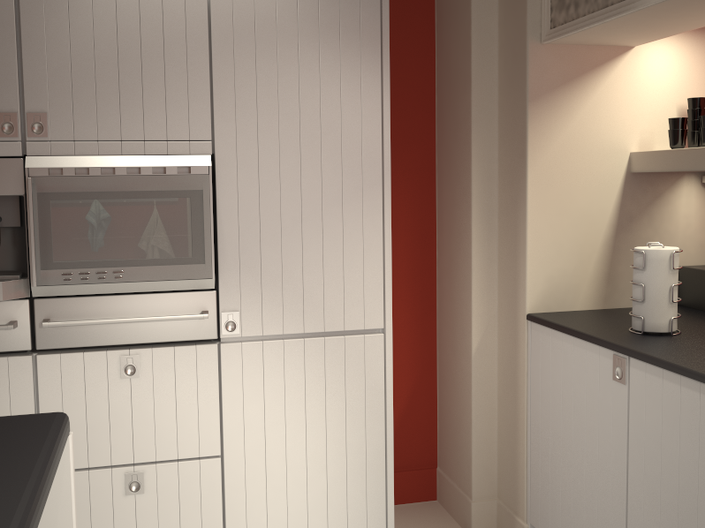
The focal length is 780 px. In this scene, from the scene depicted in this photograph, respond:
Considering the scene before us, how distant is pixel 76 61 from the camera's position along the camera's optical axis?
2.60 metres

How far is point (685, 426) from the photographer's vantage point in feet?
7.34

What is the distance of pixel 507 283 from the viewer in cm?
329

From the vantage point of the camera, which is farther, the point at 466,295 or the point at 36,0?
the point at 466,295

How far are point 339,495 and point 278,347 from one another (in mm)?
624

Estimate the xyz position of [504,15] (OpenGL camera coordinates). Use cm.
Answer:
(63, 102, -321)

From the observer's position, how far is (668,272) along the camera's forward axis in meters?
2.64

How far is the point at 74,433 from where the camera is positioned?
107 inches

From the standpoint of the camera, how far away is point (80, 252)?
8.67 feet

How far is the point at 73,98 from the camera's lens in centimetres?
261

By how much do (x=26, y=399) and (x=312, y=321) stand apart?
102 cm

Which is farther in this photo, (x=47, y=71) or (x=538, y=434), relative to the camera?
(x=538, y=434)

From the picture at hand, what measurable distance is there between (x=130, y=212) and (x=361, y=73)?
0.96 meters

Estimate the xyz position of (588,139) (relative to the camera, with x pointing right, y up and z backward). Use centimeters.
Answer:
(94, 50, -313)

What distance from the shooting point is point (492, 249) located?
3370mm

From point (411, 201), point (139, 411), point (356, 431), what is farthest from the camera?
point (411, 201)

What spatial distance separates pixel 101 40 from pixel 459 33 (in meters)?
1.54

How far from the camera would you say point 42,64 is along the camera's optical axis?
258 centimetres

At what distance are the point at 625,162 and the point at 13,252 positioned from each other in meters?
2.39

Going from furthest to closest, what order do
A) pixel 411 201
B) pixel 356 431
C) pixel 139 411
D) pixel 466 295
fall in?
1. pixel 411 201
2. pixel 466 295
3. pixel 356 431
4. pixel 139 411

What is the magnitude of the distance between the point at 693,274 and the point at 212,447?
79.5 inches

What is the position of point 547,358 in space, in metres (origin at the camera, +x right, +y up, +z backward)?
(0.74, -0.36, -3.00)

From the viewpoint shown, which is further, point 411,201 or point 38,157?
point 411,201
